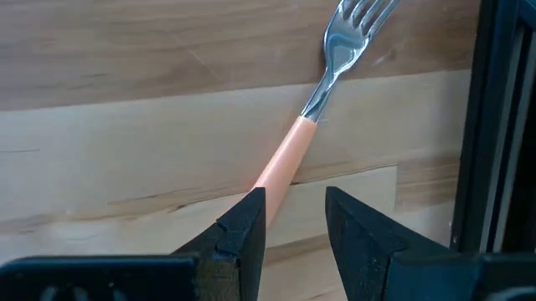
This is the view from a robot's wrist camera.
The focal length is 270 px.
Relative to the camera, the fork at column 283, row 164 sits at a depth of 15 cm.
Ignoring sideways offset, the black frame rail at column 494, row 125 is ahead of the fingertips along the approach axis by 7 cm.
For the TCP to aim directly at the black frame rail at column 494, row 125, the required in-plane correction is 13 cm right and 1 cm up.
